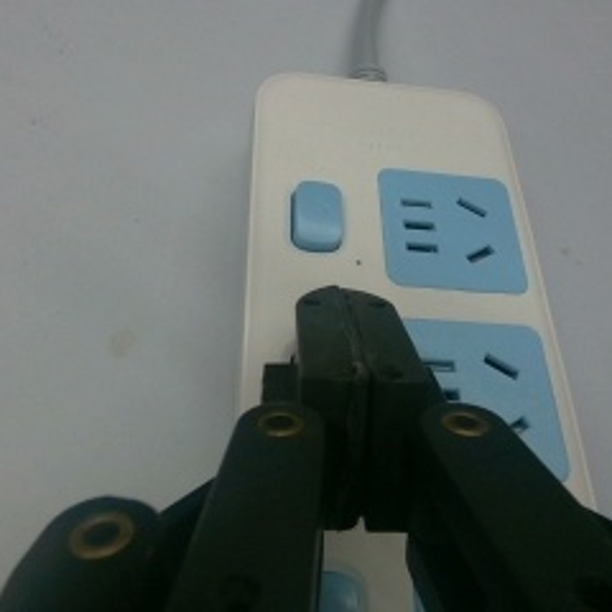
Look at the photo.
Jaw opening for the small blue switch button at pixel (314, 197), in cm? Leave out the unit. 1.2
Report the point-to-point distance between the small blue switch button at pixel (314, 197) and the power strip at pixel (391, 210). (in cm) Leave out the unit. 1.9
